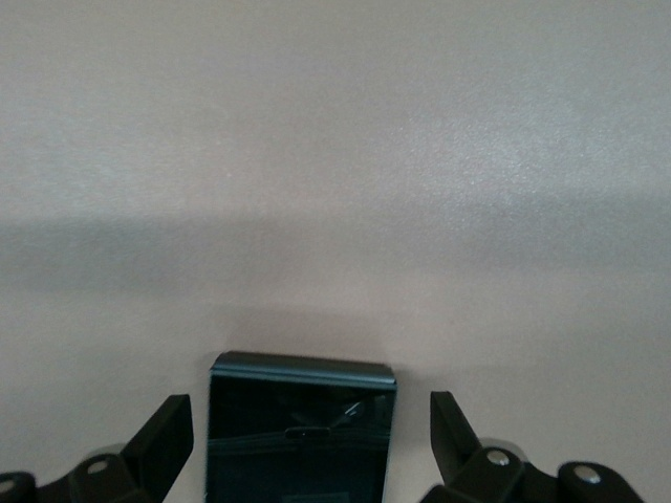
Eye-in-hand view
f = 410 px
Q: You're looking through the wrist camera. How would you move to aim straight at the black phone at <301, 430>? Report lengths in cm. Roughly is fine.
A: 0 centimeters left, then 1 centimeter down.
